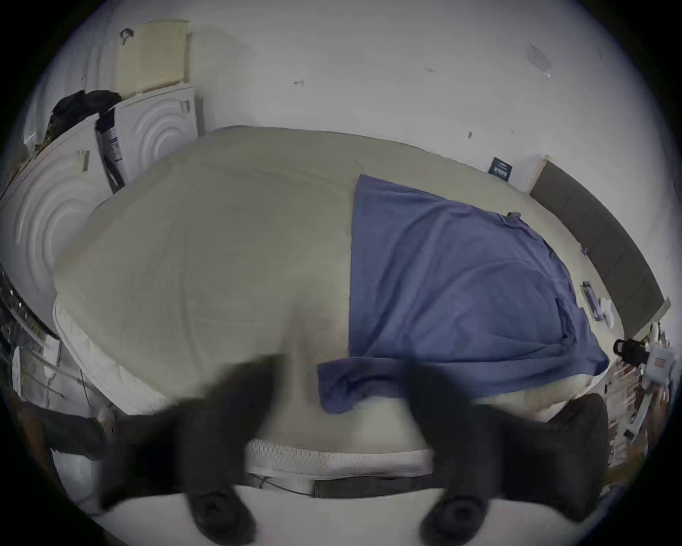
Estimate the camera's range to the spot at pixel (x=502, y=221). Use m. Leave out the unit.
0.400
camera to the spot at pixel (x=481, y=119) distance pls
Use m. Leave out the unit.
0.727
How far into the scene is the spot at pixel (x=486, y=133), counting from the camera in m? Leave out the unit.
0.776
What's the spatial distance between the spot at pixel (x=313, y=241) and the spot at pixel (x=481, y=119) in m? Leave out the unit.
1.249
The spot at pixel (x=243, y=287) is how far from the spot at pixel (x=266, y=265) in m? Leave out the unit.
0.040
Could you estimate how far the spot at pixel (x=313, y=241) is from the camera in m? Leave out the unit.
0.275
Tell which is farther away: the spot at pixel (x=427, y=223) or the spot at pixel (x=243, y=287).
spot at pixel (x=427, y=223)
